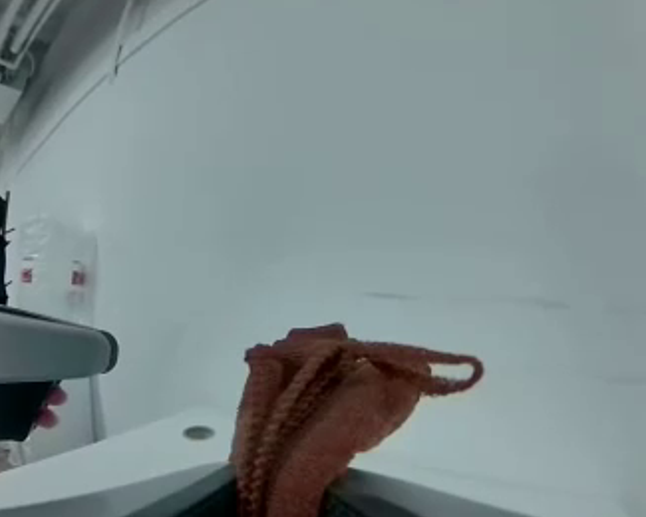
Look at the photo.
I want to know how far the cloth at pixel [303, 412] is from the camera.
=> 81 mm
How much distance separates the camera from pixel [96, 134]?
=> 1190 mm
I'm trying to figure out if pixel [8, 263] or pixel [243, 364] is closer to the camera. Which?
=> pixel [243, 364]
For this image, determine the depth of pixel [14, 235].
=> 1549 mm
How much distance separates the camera from pixel [187, 130]?
=> 869 mm
Camera-to-pixel [92, 183] range?
=> 1129 mm
Where along the depth axis is pixel [277, 287], counting from the camera?
=> 651 mm
